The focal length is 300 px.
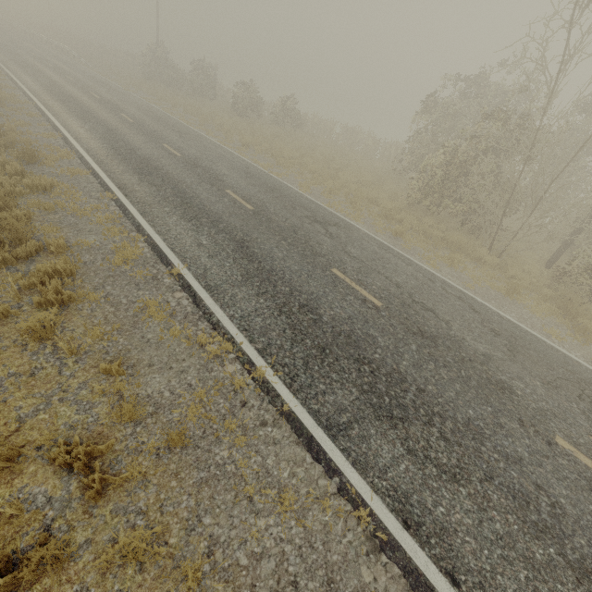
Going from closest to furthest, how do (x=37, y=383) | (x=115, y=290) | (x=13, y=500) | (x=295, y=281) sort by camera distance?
(x=13, y=500), (x=37, y=383), (x=115, y=290), (x=295, y=281)

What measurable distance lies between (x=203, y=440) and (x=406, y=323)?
16.9 feet

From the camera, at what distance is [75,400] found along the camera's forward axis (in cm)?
441

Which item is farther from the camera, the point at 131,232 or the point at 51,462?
the point at 131,232

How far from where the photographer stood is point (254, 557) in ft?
11.3

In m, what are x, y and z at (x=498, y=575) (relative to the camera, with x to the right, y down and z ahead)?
(2.49, 3.44, 3.64)

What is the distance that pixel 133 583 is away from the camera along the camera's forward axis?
122 inches

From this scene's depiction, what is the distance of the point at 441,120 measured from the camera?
16562 millimetres

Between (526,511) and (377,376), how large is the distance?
9.04 ft

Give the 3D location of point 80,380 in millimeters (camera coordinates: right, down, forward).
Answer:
(-3400, 1333, 4660)

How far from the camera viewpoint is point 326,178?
51.3ft

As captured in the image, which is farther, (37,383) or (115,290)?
(115,290)

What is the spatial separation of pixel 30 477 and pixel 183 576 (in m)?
2.22

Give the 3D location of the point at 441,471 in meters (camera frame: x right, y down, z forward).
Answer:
(2.22, 2.67, 4.50)

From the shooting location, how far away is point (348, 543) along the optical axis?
374cm

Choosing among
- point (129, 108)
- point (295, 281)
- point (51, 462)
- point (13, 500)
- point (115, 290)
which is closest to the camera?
point (13, 500)

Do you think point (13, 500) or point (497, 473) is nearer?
point (13, 500)

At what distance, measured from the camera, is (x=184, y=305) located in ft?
21.1

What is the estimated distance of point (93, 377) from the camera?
4746mm

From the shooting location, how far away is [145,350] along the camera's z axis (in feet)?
17.6
